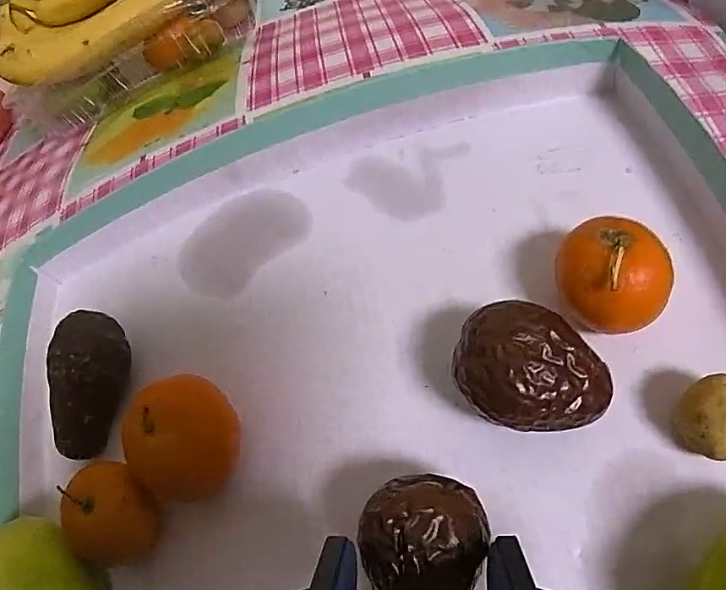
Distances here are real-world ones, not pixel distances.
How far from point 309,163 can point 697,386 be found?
6.69 inches

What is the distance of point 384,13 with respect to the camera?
27.6 centimetres

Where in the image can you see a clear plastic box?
(166,50)

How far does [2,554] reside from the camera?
13.1 cm

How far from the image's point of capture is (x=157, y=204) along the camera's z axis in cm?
22.0

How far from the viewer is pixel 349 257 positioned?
0.19m

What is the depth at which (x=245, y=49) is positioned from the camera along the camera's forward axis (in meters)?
0.30

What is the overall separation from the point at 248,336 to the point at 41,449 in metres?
0.11

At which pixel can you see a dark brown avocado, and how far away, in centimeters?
(423,565), 10.6 centimeters

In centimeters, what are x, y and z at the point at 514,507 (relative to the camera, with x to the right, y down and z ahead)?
(4.2, 5.9, 13.2)

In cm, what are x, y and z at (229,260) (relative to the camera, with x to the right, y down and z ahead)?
(-5.3, -1.5, 20.4)

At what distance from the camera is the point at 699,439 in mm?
115

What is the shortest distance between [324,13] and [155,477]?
292mm

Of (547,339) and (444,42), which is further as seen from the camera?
(444,42)

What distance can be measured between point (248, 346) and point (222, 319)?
18 millimetres

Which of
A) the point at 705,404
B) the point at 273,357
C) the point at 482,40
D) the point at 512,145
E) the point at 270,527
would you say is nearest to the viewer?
the point at 705,404

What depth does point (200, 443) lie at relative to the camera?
0.462ft

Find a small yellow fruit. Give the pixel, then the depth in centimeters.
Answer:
(719,417), 11.0 centimeters

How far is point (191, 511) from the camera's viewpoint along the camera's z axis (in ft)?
0.52

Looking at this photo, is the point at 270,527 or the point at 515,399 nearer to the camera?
the point at 515,399
